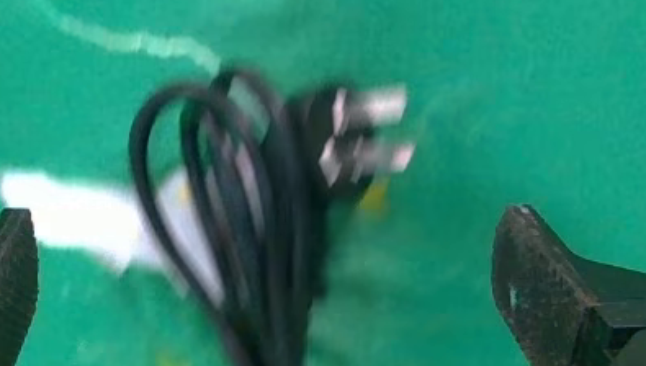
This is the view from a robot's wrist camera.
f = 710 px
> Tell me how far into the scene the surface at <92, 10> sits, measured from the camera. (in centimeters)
25.8 centimeters
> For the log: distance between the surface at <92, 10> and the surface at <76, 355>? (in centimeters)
13.0 centimeters
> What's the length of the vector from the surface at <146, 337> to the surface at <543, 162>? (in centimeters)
14.8 centimeters
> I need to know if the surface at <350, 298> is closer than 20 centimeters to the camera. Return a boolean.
false
